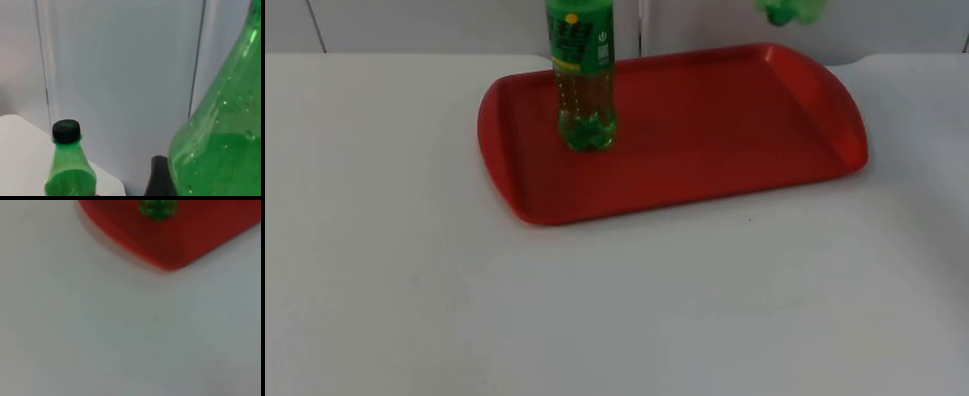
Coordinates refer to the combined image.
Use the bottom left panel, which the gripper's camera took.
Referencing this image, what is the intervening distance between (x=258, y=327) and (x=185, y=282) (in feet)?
0.38

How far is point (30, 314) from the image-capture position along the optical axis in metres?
0.52

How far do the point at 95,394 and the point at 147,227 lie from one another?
0.980 feet

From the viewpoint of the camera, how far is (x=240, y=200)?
0.66 m

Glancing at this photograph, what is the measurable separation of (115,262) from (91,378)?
7.84 inches

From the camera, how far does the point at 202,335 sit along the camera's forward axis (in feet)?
1.59

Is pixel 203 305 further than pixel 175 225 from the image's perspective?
No

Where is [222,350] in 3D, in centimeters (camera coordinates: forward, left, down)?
(46.7, -10.9, 6.2)

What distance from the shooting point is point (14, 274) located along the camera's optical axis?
1.900 ft

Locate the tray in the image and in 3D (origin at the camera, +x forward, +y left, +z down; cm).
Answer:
(207, 225), at (62.4, -12.0, -11.2)

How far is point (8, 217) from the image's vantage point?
2.213ft

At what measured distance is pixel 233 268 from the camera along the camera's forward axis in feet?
1.84

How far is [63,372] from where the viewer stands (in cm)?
45.8

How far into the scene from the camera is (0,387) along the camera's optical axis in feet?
1.48

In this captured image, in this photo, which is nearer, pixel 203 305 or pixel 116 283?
pixel 203 305

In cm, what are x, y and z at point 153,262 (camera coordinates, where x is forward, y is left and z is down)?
(55.8, -3.2, -4.9)

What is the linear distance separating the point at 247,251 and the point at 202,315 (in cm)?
14.2

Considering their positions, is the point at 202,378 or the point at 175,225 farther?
the point at 175,225
